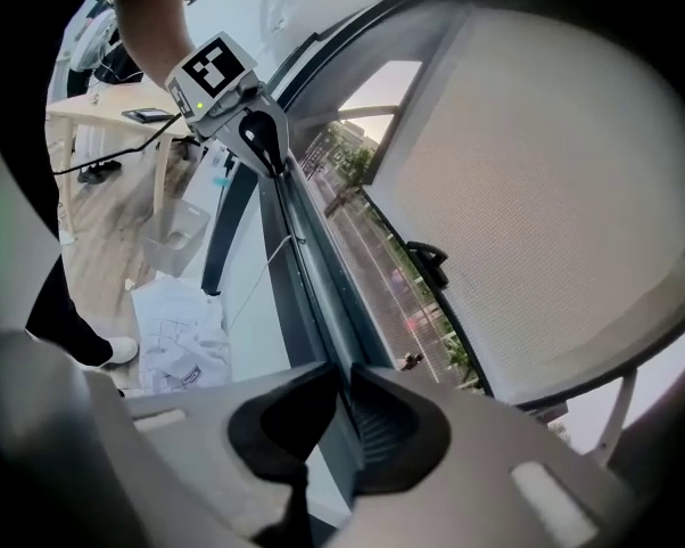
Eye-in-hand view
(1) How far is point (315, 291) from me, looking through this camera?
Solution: approximately 5 inches
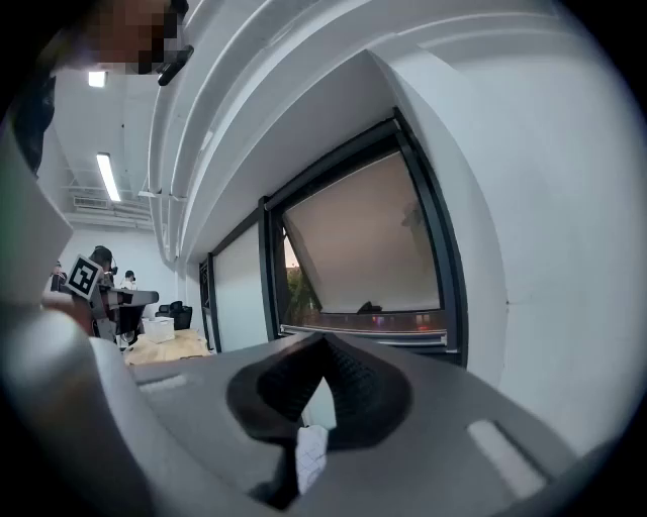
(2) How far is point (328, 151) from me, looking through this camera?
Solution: approximately 27 inches
